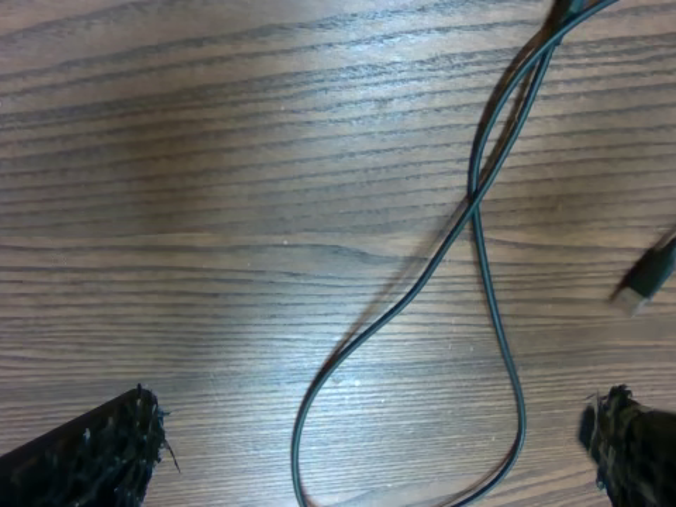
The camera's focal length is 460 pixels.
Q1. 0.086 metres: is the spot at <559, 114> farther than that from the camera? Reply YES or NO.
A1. YES

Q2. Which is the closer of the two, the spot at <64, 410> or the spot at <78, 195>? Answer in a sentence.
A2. That would be the spot at <78, 195>.

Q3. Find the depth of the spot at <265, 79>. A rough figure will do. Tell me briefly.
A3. 0.18 metres from the camera.

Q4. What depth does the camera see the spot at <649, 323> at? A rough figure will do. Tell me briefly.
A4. Depth: 0.25 metres.

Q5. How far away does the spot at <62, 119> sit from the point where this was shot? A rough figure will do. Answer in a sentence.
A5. Its depth is about 0.18 metres.

